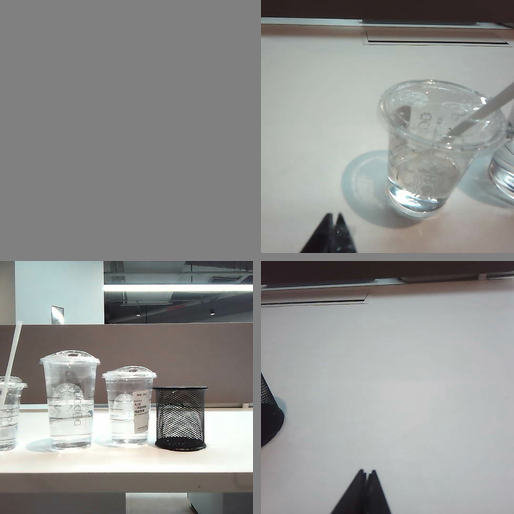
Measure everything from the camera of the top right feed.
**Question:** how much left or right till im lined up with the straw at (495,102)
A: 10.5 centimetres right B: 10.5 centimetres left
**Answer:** A

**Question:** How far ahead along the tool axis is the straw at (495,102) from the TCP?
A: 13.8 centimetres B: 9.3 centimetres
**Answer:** B

